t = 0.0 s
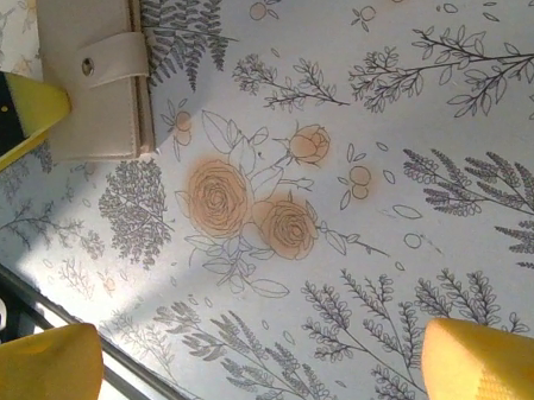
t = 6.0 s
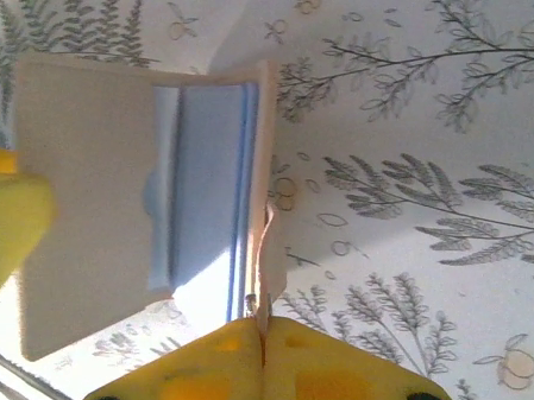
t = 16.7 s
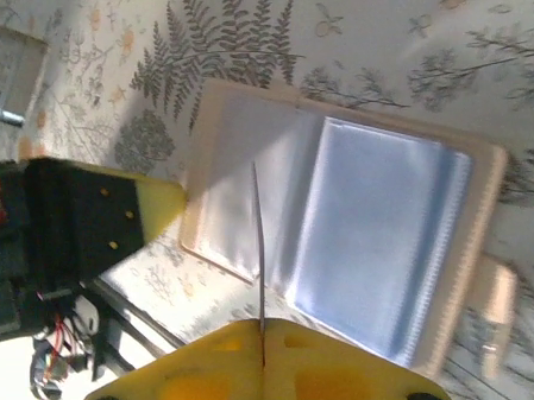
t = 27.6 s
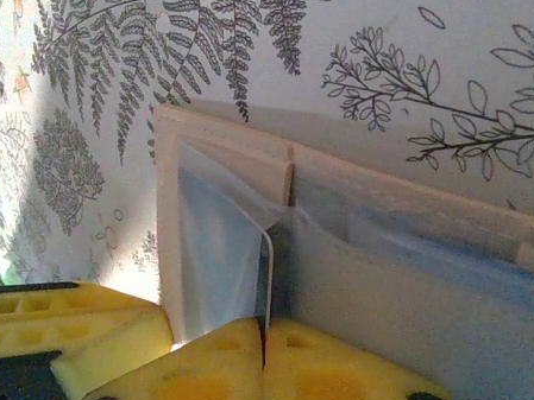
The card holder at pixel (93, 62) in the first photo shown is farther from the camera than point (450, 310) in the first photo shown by 0.068 m.
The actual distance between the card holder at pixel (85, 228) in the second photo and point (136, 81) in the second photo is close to 0.057 m.
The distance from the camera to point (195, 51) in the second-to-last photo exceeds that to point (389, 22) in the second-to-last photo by 0.089 m.
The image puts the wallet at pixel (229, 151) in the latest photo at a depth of 0.114 m.
